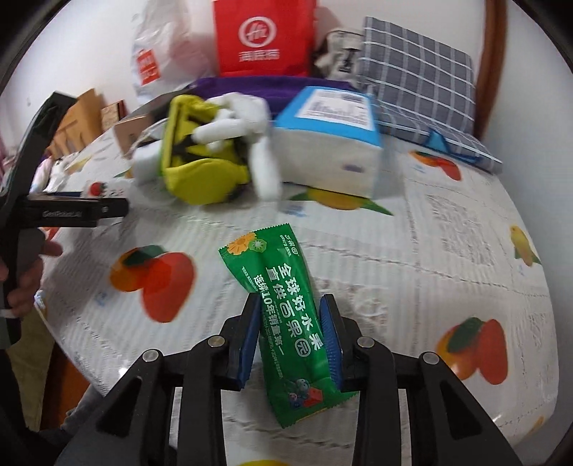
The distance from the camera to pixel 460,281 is 0.133 m.
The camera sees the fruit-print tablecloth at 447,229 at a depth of 0.165 m.
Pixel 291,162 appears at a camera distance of 0.177 m.
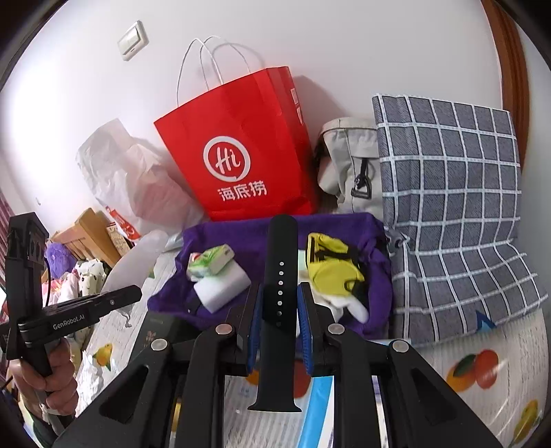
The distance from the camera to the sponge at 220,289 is 0.297 m.
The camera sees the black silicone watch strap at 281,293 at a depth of 0.123 m.
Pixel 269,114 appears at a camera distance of 0.263 m.
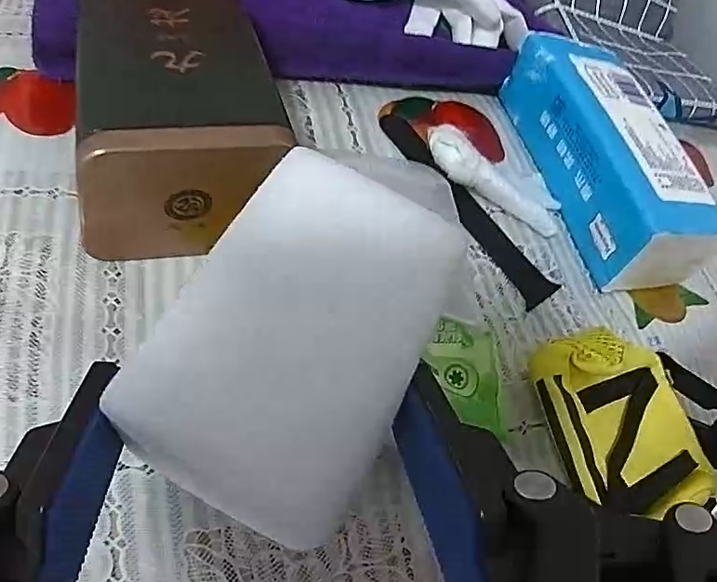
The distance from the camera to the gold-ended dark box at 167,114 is 0.183 m.
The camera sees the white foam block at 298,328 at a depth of 0.102 m.
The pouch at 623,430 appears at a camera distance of 0.231 m.
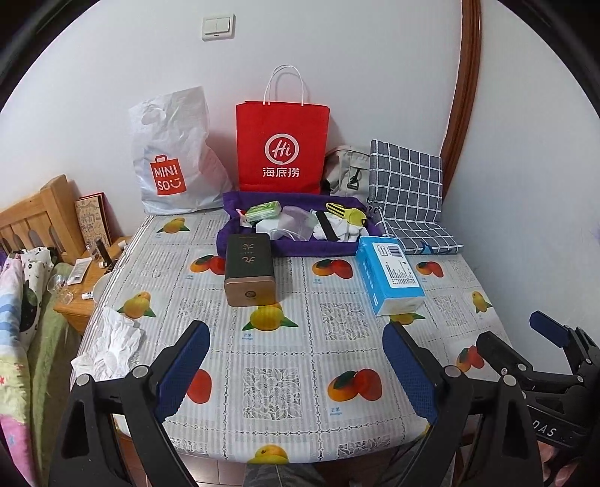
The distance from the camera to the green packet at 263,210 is 0.503 m.
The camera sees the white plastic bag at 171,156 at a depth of 0.421 m.
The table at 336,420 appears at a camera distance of 0.254 m.
